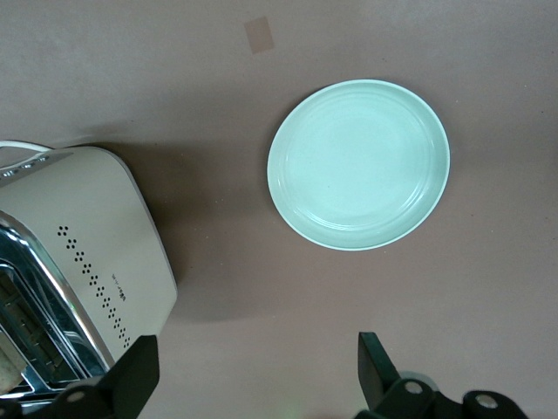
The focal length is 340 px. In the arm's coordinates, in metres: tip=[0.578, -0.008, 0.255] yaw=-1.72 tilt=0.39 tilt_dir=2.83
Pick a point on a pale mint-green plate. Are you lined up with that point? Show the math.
Pale mint-green plate: pixel (359, 161)
Spot straight below the gripper: (286, 166)
Gap right in the picture ≈ 0.083 m
Gap up in the picture ≈ 0.004 m
Picture right, in the arm's axes = (cos(yaw), sin(yaw)) = (cos(-1.72), sin(-1.72)) = (-0.149, -0.989)
Picture up, in the arm's axes = (-sin(yaw), cos(yaw)) = (0.989, -0.149)
Move = gap right · picture right + gap up · picture up = 0.083 · (-0.149, -0.989) + 0.004 · (0.989, -0.149) = (-0.008, -0.083) m
Goal = tip + move = (0.578, -0.008) + (-0.008, -0.083) = (0.570, -0.091) m
Length of the move = √((-0.008)² + (-0.083)²) = 0.083 m
Lined up (within 0.02 m)? 0.083 ≥ 0.02, so no
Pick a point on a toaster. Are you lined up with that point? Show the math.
Toaster: pixel (88, 285)
Spot straight below the gripper: (286, 166)
Gap right in the picture ≈ -0.168 m
Gap up in the picture ≈ -0.060 m
Picture right, in the arm's axes = (cos(yaw), sin(yaw)) = (cos(-1.72), sin(-1.72)) = (-0.149, -0.989)
Picture up, in the arm's axes = (-sin(yaw), cos(yaw)) = (0.989, -0.149)
Move = gap right · picture right + gap up · picture up = -0.168 · (-0.149, -0.989) + (-0.060) · (0.989, -0.149) = (-0.034, 0.175) m
Goal = tip + move = (0.578, -0.008) + (-0.034, 0.175) = (0.544, 0.167) m
Length of the move = √((-0.034)² + 0.175²) = 0.178 m
Lined up (within 0.02 m)? 0.178 ≥ 0.02, so no
